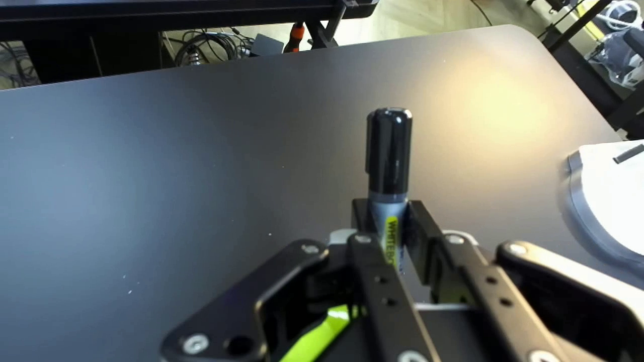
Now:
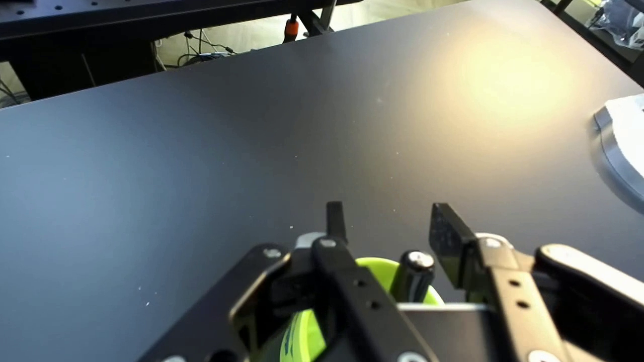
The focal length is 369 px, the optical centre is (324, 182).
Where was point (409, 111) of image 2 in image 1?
hidden
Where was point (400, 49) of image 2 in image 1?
[396, 70]
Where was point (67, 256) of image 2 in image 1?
[58, 239]
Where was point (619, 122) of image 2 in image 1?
[589, 168]
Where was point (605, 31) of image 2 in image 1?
[602, 66]
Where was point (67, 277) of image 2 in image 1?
[56, 258]
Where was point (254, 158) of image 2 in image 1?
[243, 164]
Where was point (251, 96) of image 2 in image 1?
[248, 102]
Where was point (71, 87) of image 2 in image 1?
[75, 67]
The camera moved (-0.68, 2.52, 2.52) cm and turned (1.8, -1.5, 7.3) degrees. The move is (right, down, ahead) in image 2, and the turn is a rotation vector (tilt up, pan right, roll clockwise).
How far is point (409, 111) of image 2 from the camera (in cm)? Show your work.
Match in image 1: hidden, so can't triangulate
Estimated depth ≈ 41.9 cm
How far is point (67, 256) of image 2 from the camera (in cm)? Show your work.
Match in image 1: (58, 239)
Lens distortion: small
With the camera's turn undone = (58, 239) rotated by (-1.8, 1.5, -7.3) degrees = (81, 282)
Disparity in y = 282 − 256 = 26 px
Pixels from centre = 282 − 182 = 100 px
Depth = (focal length × move down − pixels from centre × move ahead) ÷ disparity = (369 × 2.52 − 100 × 2.52) ÷ 26 = (929.88 − 252) ÷ 26 = 677.88 ÷ 26 = 26.1 cm
